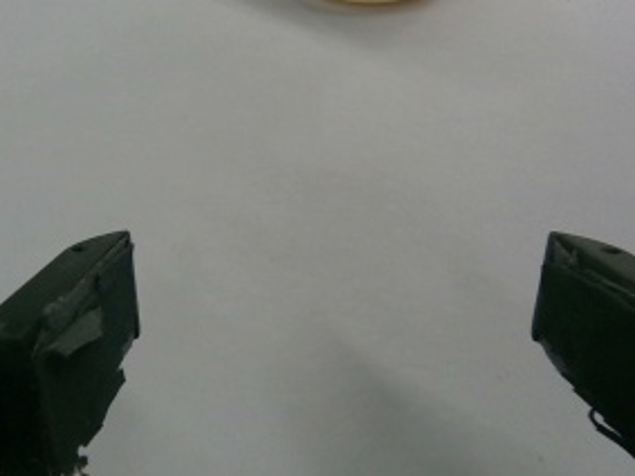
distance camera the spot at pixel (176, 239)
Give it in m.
It's about 0.164m away.
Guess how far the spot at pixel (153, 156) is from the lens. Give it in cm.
Maybe 18.4cm.
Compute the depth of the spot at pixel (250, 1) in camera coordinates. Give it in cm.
24.3cm or so.
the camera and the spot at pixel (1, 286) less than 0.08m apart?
No.
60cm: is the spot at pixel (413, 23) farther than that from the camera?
No.
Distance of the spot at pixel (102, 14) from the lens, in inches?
Around 9.2in.
